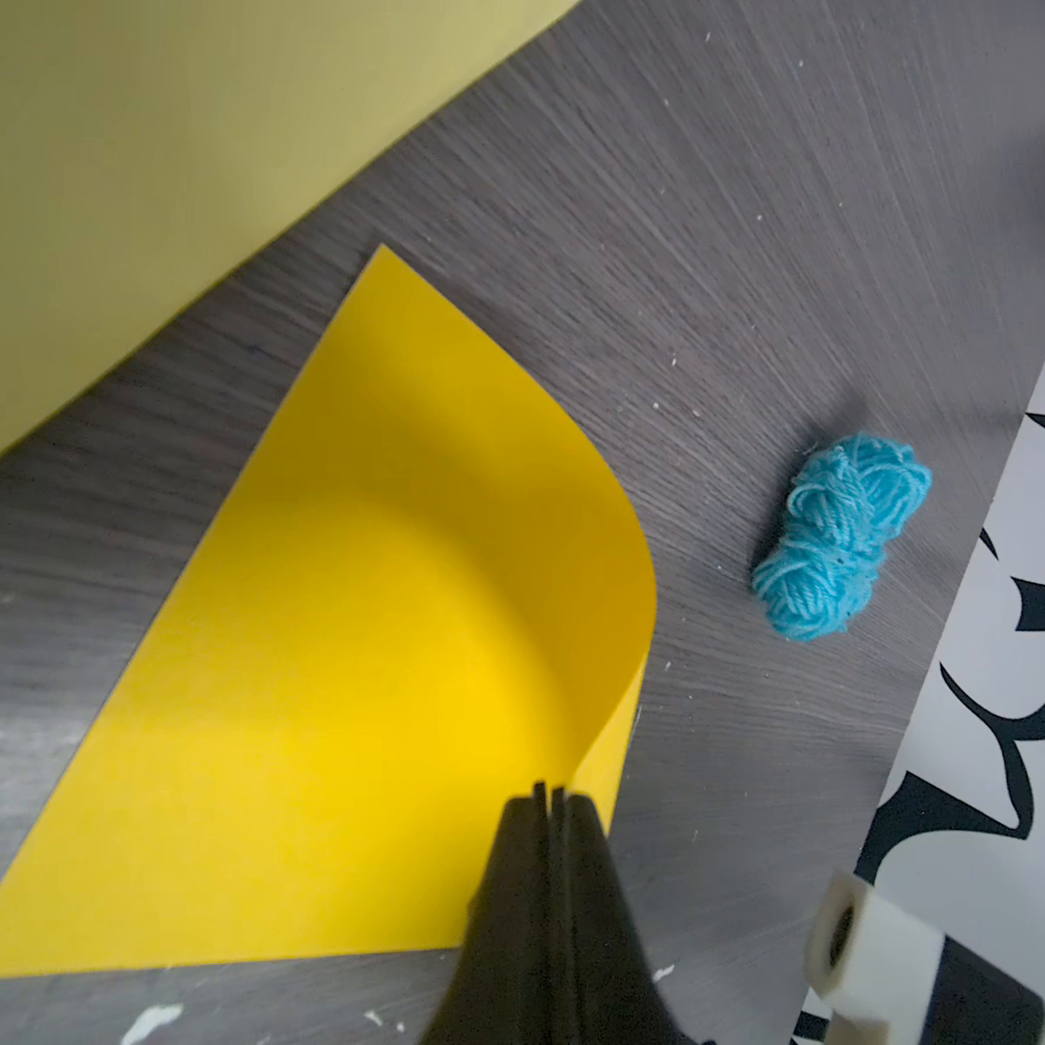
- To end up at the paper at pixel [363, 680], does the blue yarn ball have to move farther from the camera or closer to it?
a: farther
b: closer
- b: closer
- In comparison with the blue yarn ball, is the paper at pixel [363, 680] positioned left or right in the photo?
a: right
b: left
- b: left
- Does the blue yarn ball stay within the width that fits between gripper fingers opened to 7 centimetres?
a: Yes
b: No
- a: Yes
